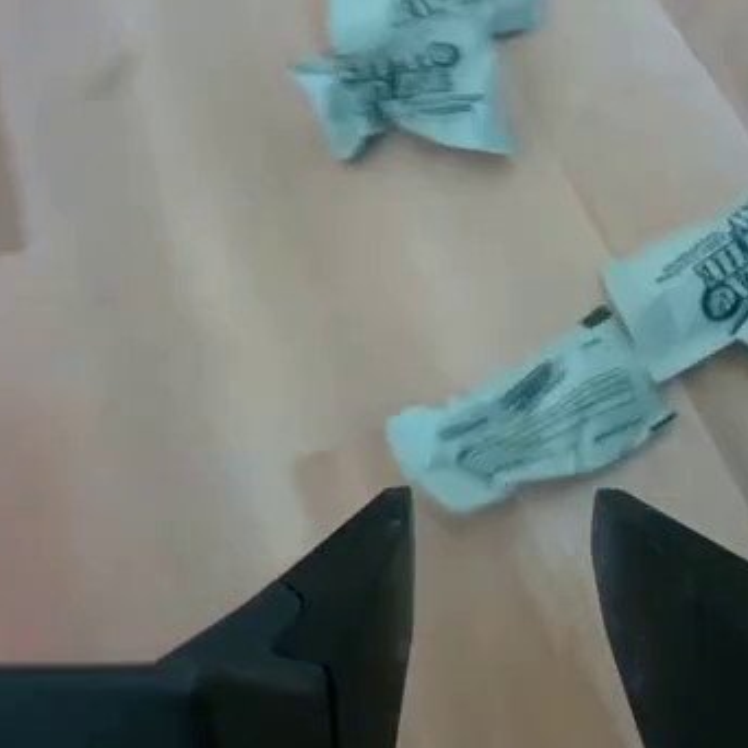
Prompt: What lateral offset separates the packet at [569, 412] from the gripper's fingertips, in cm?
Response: 1.7 centimeters to the right

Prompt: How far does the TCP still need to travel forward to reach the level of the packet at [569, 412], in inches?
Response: 1.6 inches

